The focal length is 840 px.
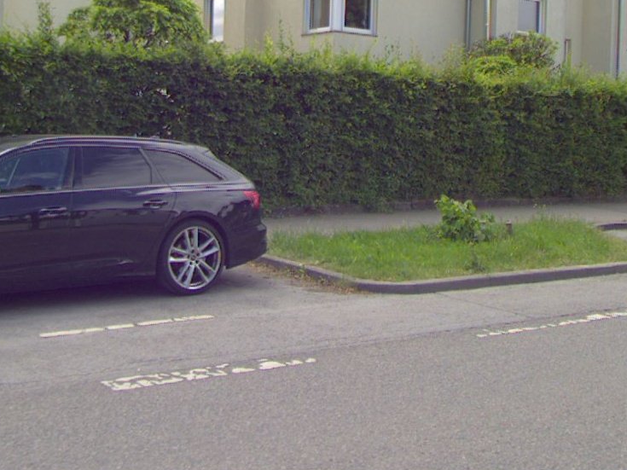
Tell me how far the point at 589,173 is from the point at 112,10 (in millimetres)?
11210

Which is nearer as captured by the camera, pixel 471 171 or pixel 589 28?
pixel 471 171

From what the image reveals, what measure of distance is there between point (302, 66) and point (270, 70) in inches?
27.0

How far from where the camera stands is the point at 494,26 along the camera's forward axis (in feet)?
73.5

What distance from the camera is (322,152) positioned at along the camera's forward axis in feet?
46.7

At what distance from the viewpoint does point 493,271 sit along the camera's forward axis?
29.9 feet

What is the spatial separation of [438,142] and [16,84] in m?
8.13

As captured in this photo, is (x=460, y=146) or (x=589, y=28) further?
(x=589, y=28)

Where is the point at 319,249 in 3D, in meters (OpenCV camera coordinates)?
(0.05, 0.14, 9.52)

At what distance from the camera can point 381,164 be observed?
15.2m

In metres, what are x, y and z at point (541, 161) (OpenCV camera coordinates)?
(4.70, -1.49, 17.91)

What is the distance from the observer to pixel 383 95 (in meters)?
15.0

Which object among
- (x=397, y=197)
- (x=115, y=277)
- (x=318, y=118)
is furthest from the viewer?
(x=397, y=197)

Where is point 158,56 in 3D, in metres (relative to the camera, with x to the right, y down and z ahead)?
(-2.33, -2.56, 12.23)

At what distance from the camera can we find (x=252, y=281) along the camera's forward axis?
8305 mm

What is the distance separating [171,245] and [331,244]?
7.48ft

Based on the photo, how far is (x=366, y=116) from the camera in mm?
14853

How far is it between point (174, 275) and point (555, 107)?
12.1 metres

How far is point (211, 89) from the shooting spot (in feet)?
42.1

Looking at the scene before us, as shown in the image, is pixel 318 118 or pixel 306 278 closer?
pixel 306 278

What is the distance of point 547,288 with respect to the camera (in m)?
8.35

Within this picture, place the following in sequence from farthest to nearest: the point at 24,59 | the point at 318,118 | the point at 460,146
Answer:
the point at 460,146
the point at 318,118
the point at 24,59

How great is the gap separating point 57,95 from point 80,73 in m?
0.45
